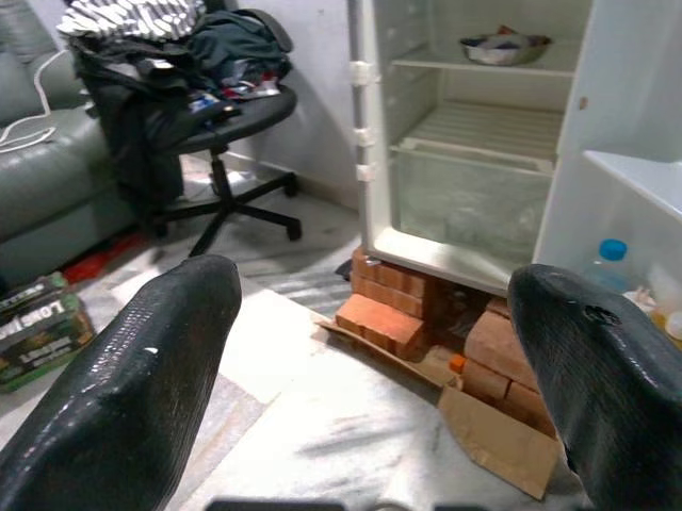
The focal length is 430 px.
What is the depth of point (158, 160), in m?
1.062
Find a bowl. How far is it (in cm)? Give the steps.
Location: (506, 46)
Opposite edges: (463, 50), (547, 50)
Apparent size = 547 - 463 = 84 px
Physical size ≈ 13.5 cm
Depth = focal length × physical size / apparent size = 430 × 13.5 / 84 = 69.1 cm
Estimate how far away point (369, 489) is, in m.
0.779
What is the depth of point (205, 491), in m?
0.799
